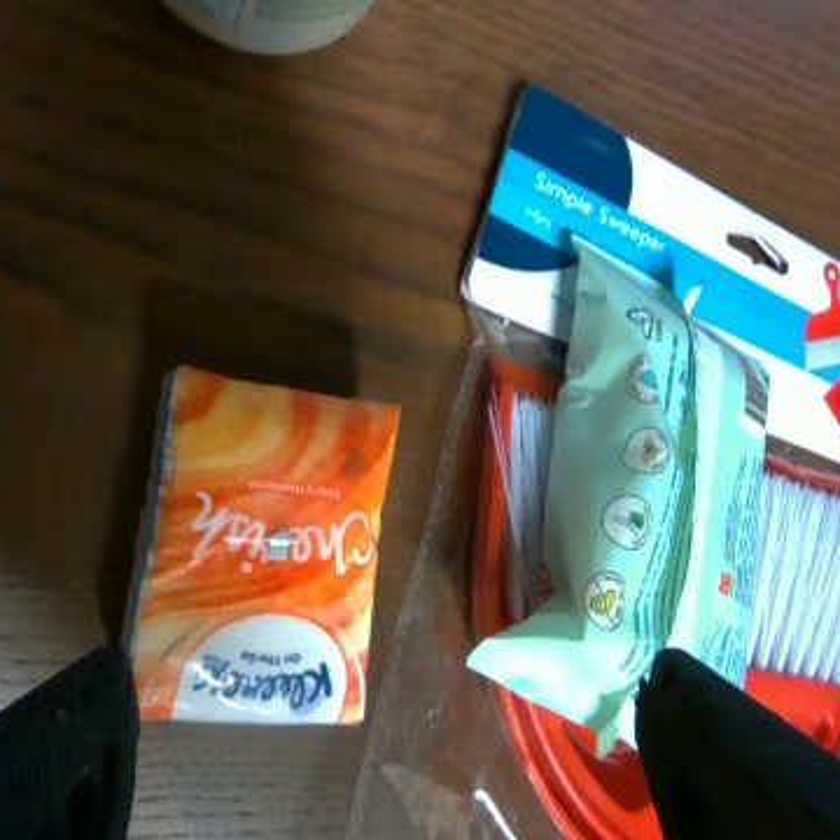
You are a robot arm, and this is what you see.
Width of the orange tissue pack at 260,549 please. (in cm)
5.1 centimetres
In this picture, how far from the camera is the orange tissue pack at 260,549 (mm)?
160 millimetres
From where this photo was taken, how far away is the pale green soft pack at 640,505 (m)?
0.180 metres
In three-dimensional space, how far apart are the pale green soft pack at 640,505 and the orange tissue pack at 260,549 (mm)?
89 millimetres
